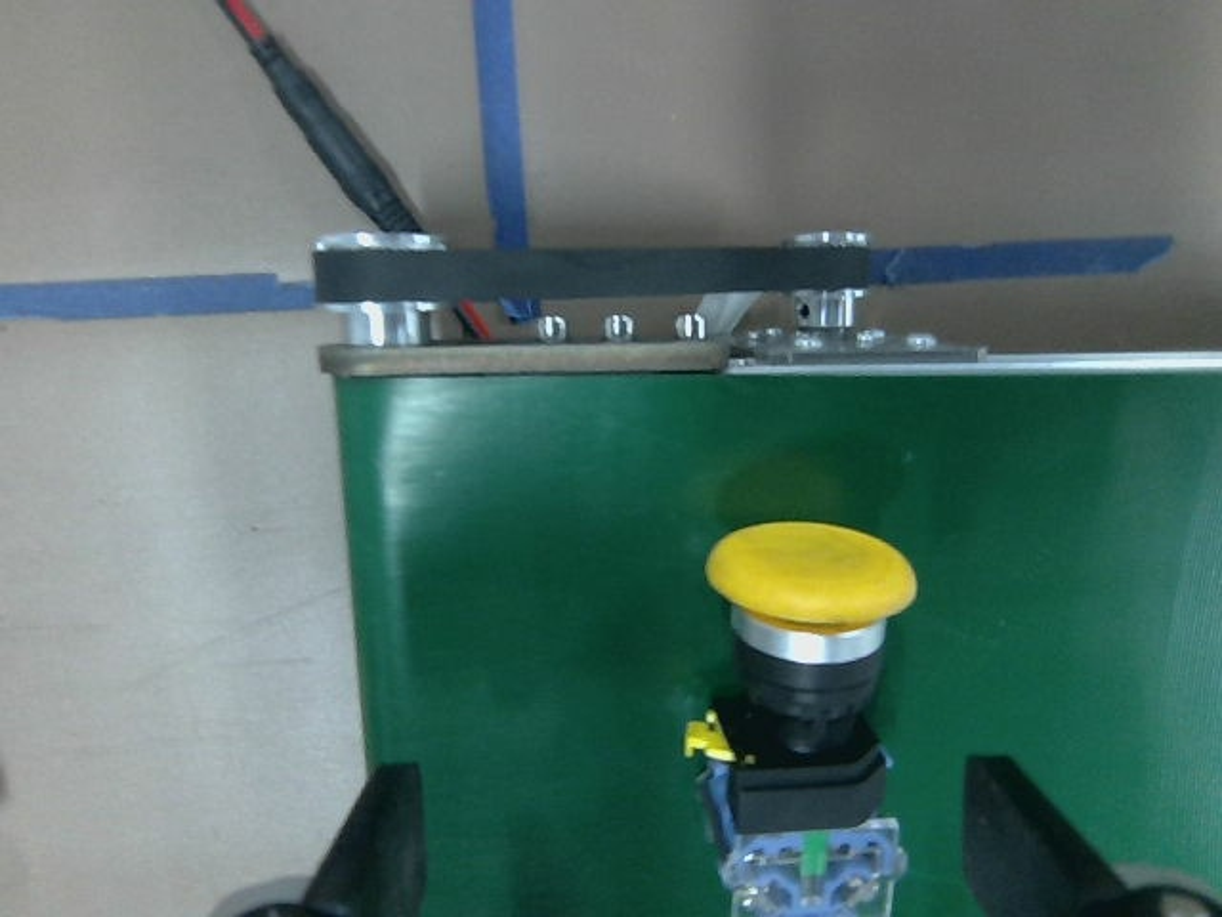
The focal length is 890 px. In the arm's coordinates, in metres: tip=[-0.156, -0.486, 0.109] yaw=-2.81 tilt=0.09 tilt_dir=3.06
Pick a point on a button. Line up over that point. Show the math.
Button: at (806, 726)
Where the gripper would land: (661, 704)
Error right in the picture ≈ 0.025 m
Error up in the picture ≈ 0.003 m
Picture right, in the arm's axes = (cos(yaw), sin(yaw)) = (cos(-2.81), sin(-2.81)) = (-0.946, -0.326)
Picture up, in the arm's axes = (-sin(yaw), cos(yaw)) = (0.326, -0.946)
Move = error right × picture right + error up × picture up = 0.025 × (-0.946, -0.326) + 0.003 × (0.326, -0.946) = (-0.023, -0.011) m
Goal = tip + move = (-0.156, -0.486) + (-0.023, -0.011) = (-0.179, -0.497) m
Distance to move = √((-0.023)² + (-0.011)²) = 0.025 m
Lined up before the move (within 0.02 m)? 0.025 ≥ 0.02, so no
